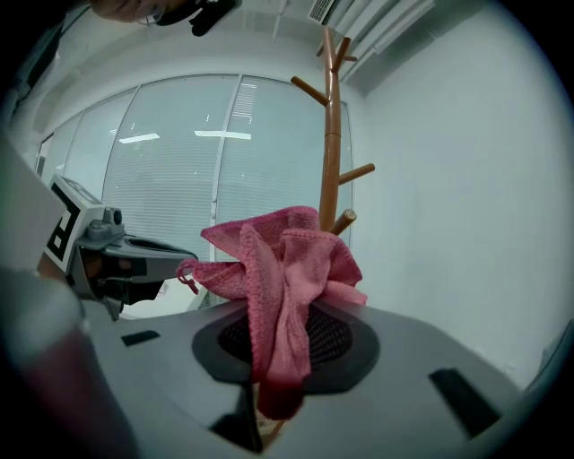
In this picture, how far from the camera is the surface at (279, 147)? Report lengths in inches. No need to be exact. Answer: It's about 32 in away.
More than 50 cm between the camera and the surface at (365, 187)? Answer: Yes.
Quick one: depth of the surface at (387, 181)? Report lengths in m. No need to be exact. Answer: Looks like 0.85 m.
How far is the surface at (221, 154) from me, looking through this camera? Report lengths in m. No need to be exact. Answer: Close to 0.72 m.
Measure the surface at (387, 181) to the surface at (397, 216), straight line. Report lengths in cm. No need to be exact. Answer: That's roughly 28 cm.
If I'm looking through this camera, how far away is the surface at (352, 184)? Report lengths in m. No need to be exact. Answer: 1.04 m.
